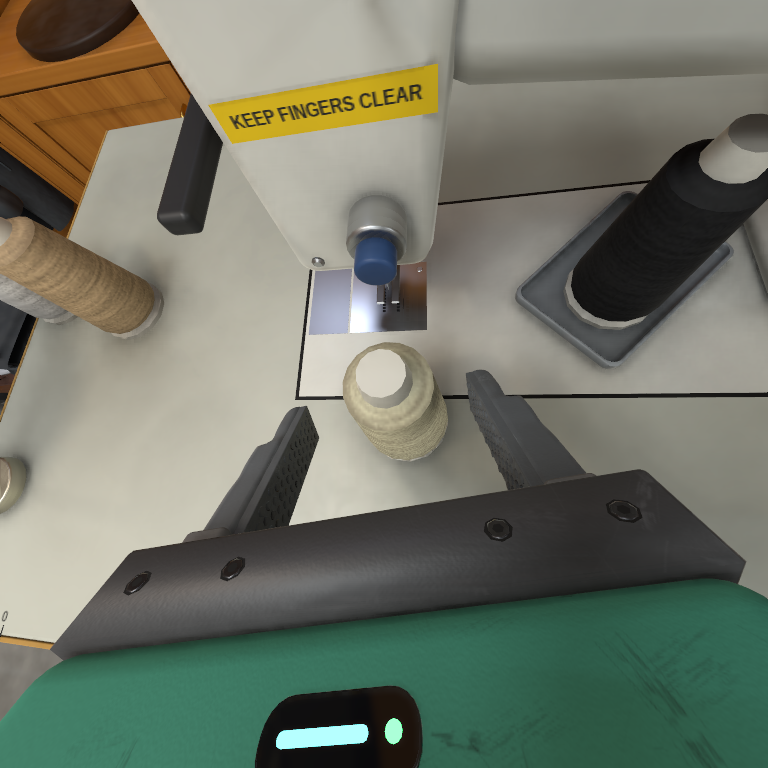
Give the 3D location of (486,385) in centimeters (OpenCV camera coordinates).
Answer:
(4.2, 0.1, 12.7)

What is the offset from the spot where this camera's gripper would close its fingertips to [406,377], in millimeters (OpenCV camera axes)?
(7, -14, -27)

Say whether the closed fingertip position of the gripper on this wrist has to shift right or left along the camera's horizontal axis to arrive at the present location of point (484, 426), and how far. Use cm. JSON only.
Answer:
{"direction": "right", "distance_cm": 3.8}

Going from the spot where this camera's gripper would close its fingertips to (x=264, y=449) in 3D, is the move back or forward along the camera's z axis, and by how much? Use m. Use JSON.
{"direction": "back", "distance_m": 0.030}

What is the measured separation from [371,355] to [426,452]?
4.11 inches

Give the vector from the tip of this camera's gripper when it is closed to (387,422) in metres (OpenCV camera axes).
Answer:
(-0.001, 0.006, -0.016)

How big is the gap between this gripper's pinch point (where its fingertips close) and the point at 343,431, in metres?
0.099

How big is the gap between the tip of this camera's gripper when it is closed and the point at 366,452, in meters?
0.093

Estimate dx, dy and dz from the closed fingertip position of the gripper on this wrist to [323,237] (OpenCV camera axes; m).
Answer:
(-0.031, -0.082, -0.002)

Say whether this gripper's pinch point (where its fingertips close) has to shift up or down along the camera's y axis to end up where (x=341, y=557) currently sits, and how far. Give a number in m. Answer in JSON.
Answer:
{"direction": "down", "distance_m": 0.020}

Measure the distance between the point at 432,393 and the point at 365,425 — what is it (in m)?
0.033

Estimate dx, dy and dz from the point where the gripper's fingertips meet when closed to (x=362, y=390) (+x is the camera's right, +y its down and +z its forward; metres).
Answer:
(-0.011, -0.009, -0.026)

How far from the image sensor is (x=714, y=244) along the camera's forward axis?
0.154 metres

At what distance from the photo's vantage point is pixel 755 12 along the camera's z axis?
0.254 feet

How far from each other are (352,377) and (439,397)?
1.98 inches

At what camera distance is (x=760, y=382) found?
0.205 meters

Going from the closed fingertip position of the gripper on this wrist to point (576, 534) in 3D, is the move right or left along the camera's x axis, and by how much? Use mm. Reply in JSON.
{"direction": "right", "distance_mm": 29}

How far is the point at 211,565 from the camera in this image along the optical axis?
0.062 meters

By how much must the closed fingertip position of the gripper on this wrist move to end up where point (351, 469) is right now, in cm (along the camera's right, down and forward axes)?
(-2.7, 5.3, 8.1)

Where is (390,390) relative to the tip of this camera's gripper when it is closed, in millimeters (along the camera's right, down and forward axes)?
(0, -9, -28)
